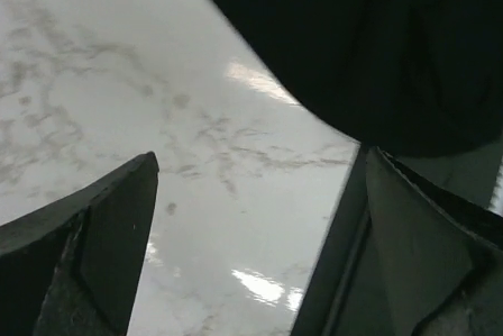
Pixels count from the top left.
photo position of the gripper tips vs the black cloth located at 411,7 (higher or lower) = Lower
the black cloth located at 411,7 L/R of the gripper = Right
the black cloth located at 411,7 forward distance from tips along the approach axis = 11.1in
